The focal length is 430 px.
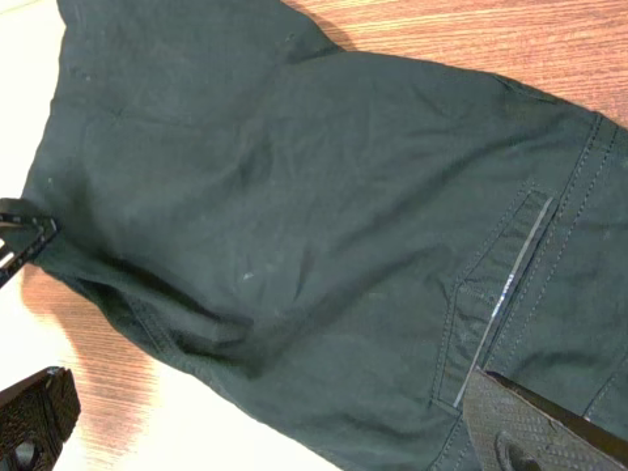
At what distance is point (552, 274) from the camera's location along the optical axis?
24.1 centimetres

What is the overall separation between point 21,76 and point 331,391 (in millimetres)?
444

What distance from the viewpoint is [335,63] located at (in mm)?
276

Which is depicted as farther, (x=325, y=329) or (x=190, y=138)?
(x=190, y=138)

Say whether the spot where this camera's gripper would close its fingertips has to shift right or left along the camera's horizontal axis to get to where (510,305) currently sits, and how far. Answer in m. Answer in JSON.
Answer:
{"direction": "right", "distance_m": 0.120}

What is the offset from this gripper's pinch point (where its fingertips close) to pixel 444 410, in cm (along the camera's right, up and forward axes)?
(8.6, -6.8, 16.4)

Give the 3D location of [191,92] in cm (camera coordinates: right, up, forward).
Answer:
(-10.5, 12.2, 35.2)

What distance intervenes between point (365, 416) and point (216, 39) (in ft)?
1.01

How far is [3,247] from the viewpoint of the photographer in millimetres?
353

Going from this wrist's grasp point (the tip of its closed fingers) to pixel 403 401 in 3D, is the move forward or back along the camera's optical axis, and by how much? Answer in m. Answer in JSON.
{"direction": "forward", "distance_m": 0.171}

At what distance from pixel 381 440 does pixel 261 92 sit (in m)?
0.25

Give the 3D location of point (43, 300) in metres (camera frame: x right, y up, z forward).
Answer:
(-0.253, -0.061, 0.372)

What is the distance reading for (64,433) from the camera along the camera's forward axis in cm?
8.7

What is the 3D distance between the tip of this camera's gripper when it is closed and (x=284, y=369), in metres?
0.20

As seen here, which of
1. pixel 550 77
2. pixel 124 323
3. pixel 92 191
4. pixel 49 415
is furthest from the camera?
pixel 92 191

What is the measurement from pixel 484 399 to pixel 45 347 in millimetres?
398

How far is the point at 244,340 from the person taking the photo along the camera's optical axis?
30.6 cm

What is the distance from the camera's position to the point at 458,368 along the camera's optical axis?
10.14 inches

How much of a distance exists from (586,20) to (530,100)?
0.258ft

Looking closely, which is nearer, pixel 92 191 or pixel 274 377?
pixel 274 377

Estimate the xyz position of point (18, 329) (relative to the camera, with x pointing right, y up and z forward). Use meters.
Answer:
(-0.282, -0.090, 0.377)

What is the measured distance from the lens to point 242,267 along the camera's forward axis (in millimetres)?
318

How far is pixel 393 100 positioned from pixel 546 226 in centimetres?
11.2

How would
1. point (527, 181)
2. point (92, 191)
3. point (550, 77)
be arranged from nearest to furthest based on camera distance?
point (527, 181)
point (550, 77)
point (92, 191)

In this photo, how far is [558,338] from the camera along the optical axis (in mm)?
239

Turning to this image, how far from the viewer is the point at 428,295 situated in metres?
0.27

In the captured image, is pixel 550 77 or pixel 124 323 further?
pixel 124 323
